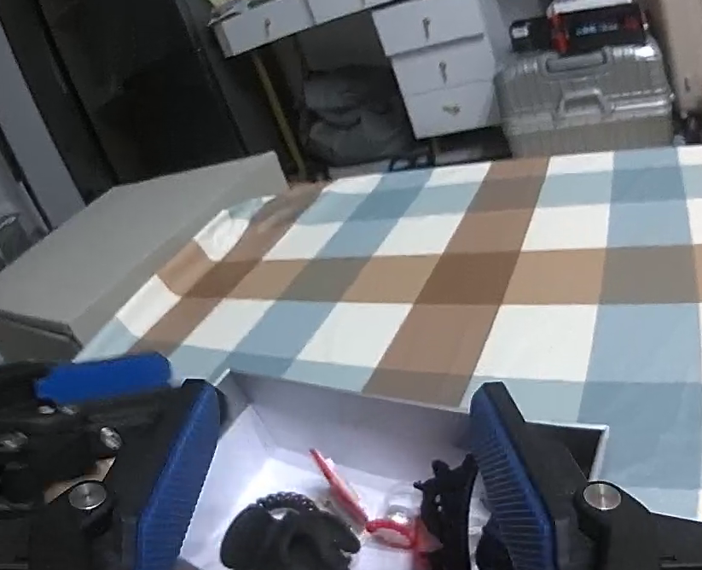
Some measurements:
[INFO] the spot at pixel x=180, y=308 distance to camera: 48.7 cm.
[INFO] depth of the spot at pixel x=275, y=369: 35.8 cm.
[INFO] the spot at pixel x=565, y=211 depth from viewpoint: 39.6 cm.
[INFO] camera-to-spot at pixel x=268, y=224 distance: 58.1 cm.
